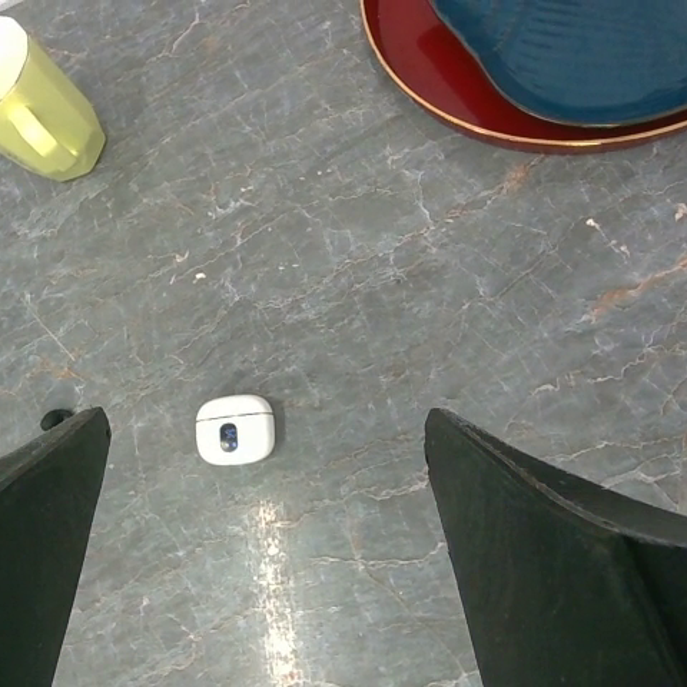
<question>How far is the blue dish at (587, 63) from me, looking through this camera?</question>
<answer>34.8 cm</answer>
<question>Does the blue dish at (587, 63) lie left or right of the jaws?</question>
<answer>right</answer>
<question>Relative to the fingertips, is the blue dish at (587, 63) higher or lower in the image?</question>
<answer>higher</answer>
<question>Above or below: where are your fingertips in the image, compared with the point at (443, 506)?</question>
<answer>above</answer>
